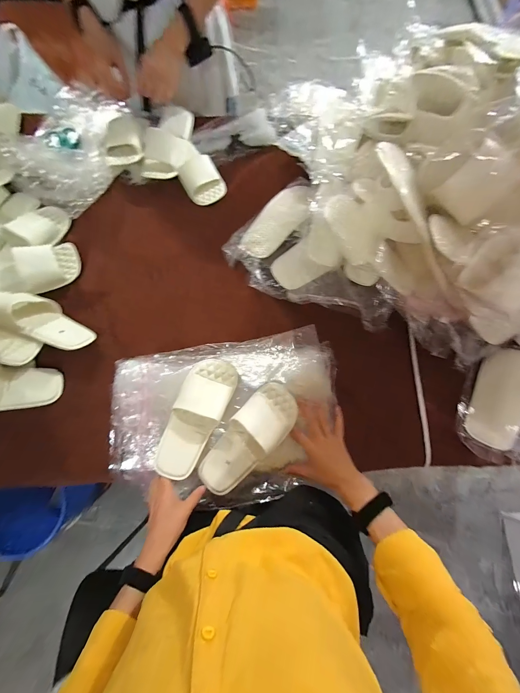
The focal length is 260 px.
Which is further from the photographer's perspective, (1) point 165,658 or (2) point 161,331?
(2) point 161,331

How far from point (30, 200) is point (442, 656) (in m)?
1.141

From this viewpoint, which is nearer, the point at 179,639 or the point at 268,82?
the point at 179,639

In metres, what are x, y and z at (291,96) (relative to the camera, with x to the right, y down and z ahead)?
(0.087, -0.684, 0.713)

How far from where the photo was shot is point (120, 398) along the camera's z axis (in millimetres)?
525

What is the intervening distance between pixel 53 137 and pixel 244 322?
2.569 ft

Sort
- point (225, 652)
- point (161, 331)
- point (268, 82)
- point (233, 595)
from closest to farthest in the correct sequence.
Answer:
point (225, 652)
point (233, 595)
point (161, 331)
point (268, 82)

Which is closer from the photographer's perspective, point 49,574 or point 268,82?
point 49,574

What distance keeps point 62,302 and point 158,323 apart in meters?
0.217

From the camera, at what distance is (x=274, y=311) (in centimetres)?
62.2

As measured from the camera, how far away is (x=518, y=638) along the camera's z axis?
108.9cm

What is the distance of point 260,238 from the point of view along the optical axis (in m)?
0.625

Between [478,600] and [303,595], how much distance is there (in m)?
1.435

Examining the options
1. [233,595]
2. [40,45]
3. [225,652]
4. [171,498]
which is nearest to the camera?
[225,652]

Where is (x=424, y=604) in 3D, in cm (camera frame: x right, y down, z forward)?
(18.9, 29.6, 29.8)

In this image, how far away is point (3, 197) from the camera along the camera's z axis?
65.6cm

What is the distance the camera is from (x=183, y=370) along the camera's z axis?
534 millimetres

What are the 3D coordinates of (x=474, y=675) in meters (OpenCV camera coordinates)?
(0.192, 0.294, 0.233)

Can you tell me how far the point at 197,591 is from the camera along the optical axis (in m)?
0.262

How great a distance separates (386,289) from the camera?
587 mm

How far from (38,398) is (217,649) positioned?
54.5 cm

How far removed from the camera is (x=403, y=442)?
0.555 metres

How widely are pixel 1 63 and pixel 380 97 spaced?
1.274 metres
